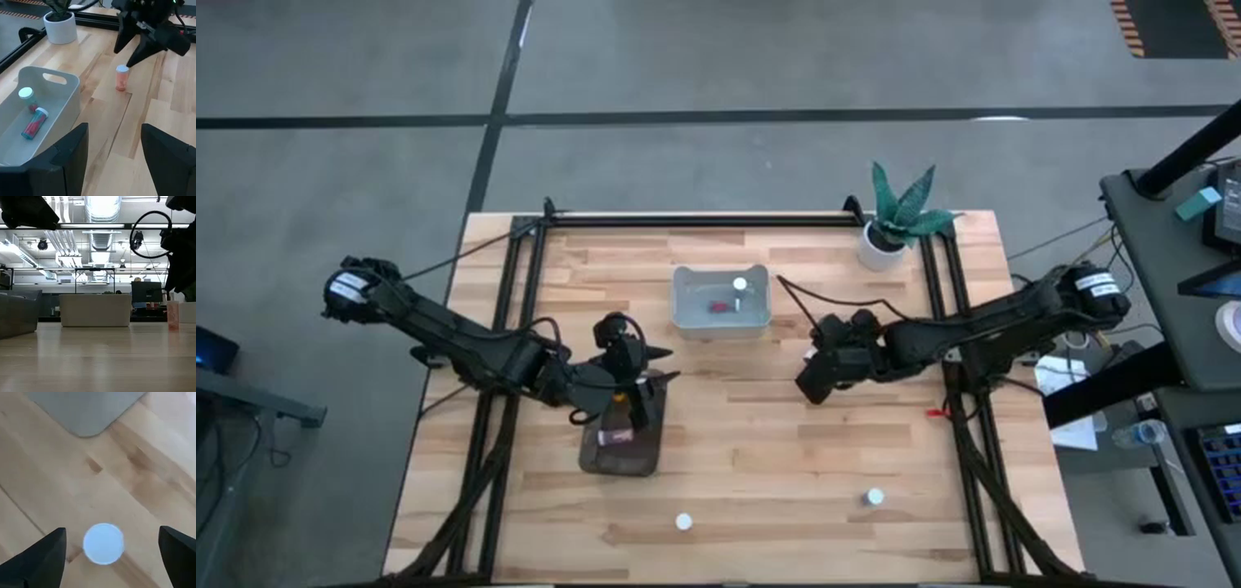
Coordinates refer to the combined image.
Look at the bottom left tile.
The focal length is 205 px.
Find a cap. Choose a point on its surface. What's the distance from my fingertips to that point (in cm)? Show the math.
Where the fingertips would meet: at (117, 537), depth ≈ 10.9 cm
Cap: at (103, 543), depth ≈ 12.9 cm
Forward = object depth − fingertip depth = 12.9 − 10.9 = 2.0 cm
Right of the fingertips ≈ -0.7 cm
Down from the fingertips ≈ 0.7 cm
Straight-line distance = √(forward² + right² + down²) = √(2.0² + (-0.7)² + 0.7²) = 2.2 cm
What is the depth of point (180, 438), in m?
0.22
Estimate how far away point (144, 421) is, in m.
0.23
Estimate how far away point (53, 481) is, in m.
0.21
